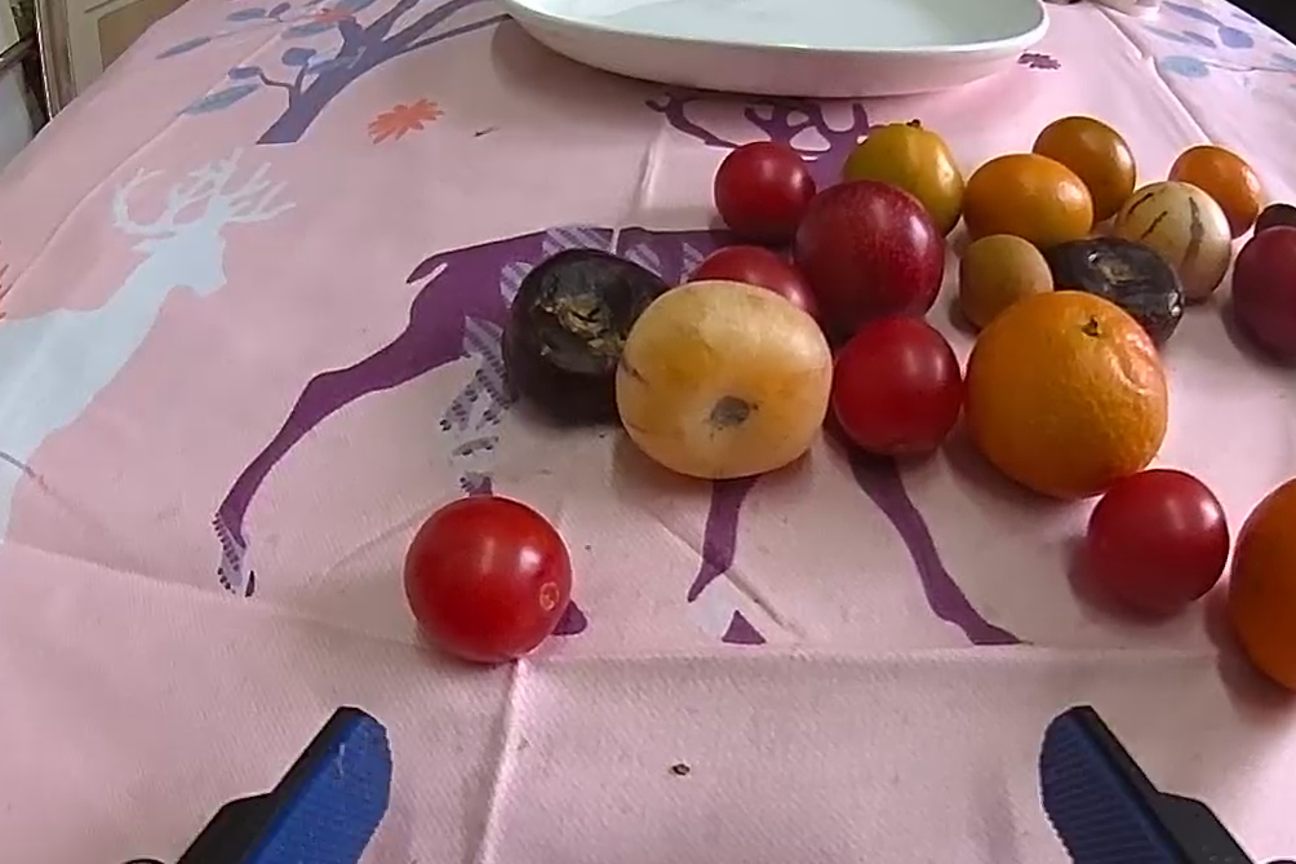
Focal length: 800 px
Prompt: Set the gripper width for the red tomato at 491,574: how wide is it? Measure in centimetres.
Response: Around 3.0 centimetres.

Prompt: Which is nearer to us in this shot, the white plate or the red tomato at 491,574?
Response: The red tomato.

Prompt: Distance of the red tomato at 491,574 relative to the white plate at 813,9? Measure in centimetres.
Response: Around 34.5 centimetres.

